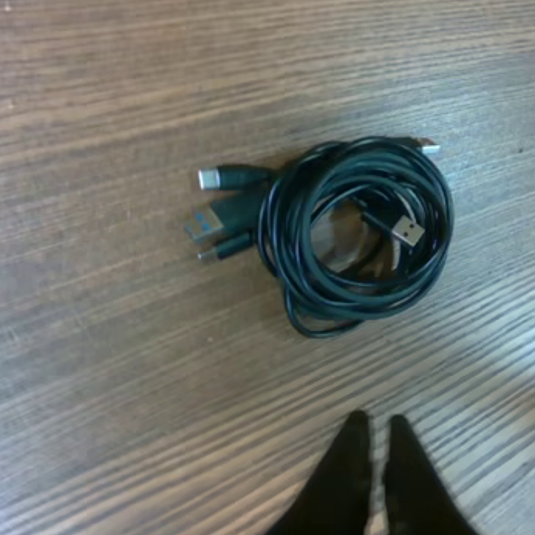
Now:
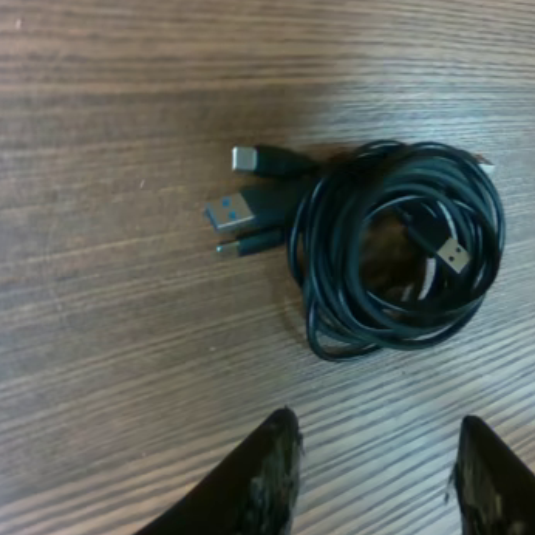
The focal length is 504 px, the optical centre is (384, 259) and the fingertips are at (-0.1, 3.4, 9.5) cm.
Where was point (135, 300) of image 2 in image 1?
[139, 308]
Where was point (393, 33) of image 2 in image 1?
[325, 47]
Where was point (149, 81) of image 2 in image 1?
[120, 129]
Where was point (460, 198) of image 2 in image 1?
[407, 181]
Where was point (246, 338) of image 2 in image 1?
[238, 327]
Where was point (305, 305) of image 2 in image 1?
[282, 293]
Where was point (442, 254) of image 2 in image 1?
[397, 231]
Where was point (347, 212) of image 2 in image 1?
[298, 211]
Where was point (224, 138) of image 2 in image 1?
[191, 164]
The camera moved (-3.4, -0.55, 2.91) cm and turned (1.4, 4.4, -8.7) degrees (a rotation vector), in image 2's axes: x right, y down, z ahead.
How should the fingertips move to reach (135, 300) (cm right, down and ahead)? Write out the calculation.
Same point in image 1: (139, 308)
Lens distortion: small
With the camera's turn undone = (139, 308) rotated by (-1.4, -4.4, 8.7) degrees = (83, 280)
Shift in x = 83 − 135 = -52 px
Pixels from centre = 83 − 384 = -301 px
Depth = (focal length × move right − pixels from centre × move ahead) ÷ shift = (504 × (-3.4) − (-301) × 2.91) ÷ (-52) = (-1713.6 − (-875.91)) ÷ (-52) = -837.69 ÷ (-52) = 16.1 cm
Right of the camera = (x − centre x) × depth ÷ focal length = (135 − 384) × 16.1 ÷ 504 = -8.0 cm
Down from the camera = (y − centre y) × depth ÷ focal length = (300 − 259) × 16.1 ÷ 504 = 1.3 cm
From the fingertips = (right, down, depth) − fingertips = (-8.0, 1.3, 16.1) − (-0.1, 3.4, 9.5) = (-7.9, -2.1, 6.6) cm
Between the fingers? no
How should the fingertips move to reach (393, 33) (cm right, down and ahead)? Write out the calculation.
Same point in image 1: (325, 47)
Lens distortion: small
With the camera's turn undone = (325, 47) rotated by (-1.4, -4.4, 8.7) degrees = (318, 50)
Shift in x = 318 − 393 = -75 px
Pixels from centre = 318 − 384 = -66 px
Depth = (focal length × move right − pixels from centre × move ahead) ÷ shift = (504 × (-3.4) − (-66) × 2.91) ÷ (-75) = (-1713.6 − (-192.06)) ÷ (-75) = -1521.54 ÷ (-75) = 20.3 cm
Right of the camera = (x − centre x) × depth ÷ focal length = (393 − 384) × 20.3 ÷ 504 = 0.4 cm
Down from the camera = (y − centre y) × depth ÷ focal length = (33 − 259) × 20.3 ÷ 504 = -9.1 cm
From the fingertips = (right, down, depth) − fingertips = (0.4, -9.1, 20.3) − (-0.1, 3.4, 9.5) = (0.5, -12.5, 10.8) cm
Between the fingers? no
